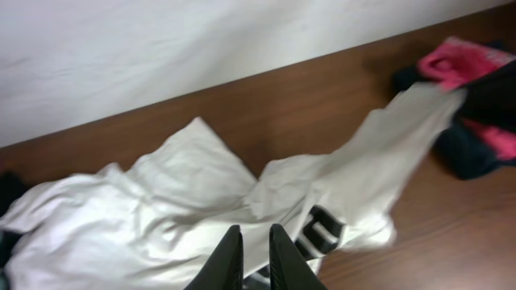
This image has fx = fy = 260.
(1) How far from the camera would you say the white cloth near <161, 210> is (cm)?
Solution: approx. 43.9 centimetres
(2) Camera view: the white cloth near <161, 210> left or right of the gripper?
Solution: left
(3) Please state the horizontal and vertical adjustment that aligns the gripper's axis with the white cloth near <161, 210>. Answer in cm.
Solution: left by 16.3 centimetres, down by 21.9 centimetres
